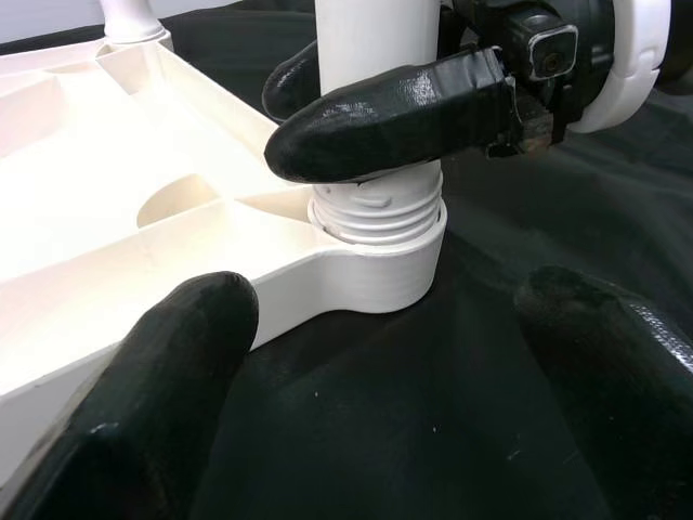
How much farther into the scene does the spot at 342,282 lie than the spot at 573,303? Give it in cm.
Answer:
7.9
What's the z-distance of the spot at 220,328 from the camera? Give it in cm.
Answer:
7.8
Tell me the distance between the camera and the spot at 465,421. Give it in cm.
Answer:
13.9
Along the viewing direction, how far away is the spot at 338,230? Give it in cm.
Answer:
14.9
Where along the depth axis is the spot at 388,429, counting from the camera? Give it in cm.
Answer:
13.8
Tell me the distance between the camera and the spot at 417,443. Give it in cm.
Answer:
13.4
